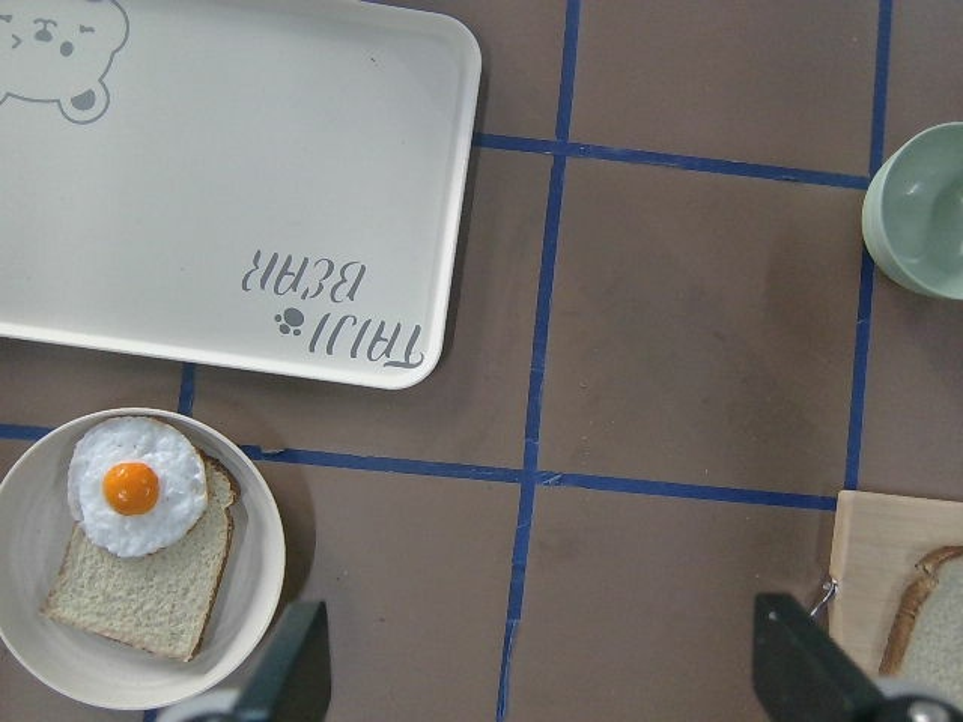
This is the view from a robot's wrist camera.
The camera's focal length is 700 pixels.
1. Robot gripper question: is the plate at (95,670) within 600mm of the fingertips in a straight line?
Options: No | Yes
Yes
2. Judging by the camera view, is the bread at (148,602) within 200mm of the gripper's fingertips, straight-line?
Options: Yes | No
No
